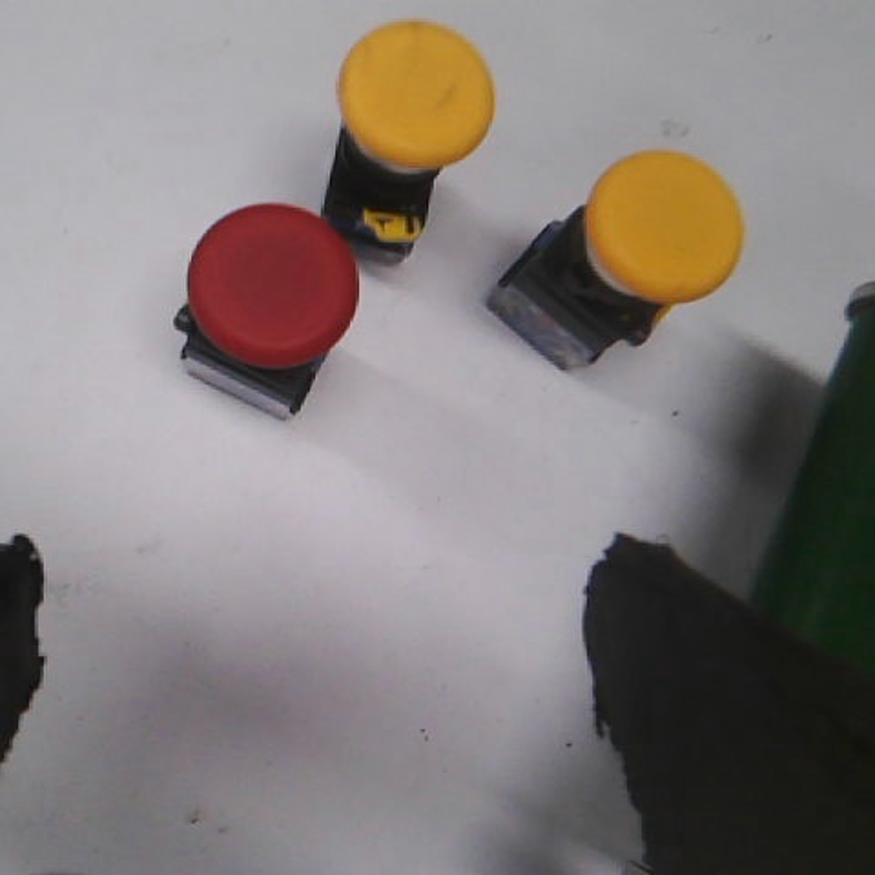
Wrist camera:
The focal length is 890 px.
Prompt: Which side edge of the image does the red button near (274, 272) manage to be nearer to than the yellow button near (416, 92), right or left?
Response: left

Prompt: Counting the red button near (274, 272) and the yellow button near (416, 92), how many lie further right in the image than the yellow button near (416, 92): none or one?
Response: none

